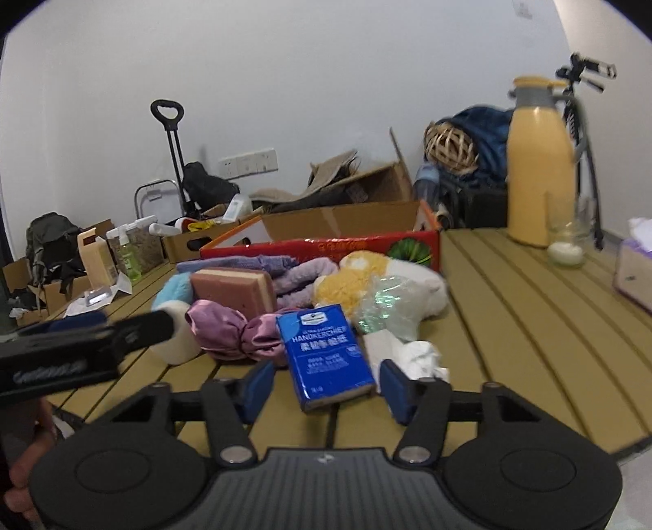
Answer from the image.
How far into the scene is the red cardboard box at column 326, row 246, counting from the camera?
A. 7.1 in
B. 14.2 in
B
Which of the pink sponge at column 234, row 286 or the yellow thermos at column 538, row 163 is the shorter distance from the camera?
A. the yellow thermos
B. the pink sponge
B
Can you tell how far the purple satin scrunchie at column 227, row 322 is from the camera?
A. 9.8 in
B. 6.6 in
A
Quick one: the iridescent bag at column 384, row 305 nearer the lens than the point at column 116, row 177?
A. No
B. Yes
B
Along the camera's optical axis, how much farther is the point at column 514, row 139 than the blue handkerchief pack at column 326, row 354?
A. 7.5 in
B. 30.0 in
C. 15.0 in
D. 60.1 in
A
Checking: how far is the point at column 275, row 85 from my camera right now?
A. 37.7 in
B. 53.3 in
A
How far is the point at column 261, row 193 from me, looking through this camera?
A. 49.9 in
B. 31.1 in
B
